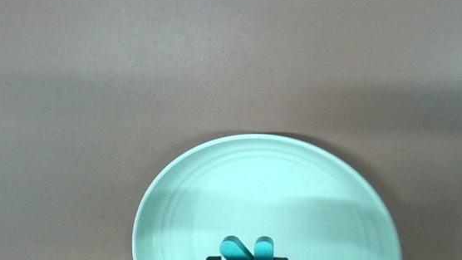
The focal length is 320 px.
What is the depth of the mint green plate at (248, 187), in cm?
22.7
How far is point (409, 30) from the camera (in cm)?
20.9
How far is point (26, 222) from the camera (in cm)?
28.5
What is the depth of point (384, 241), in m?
0.226
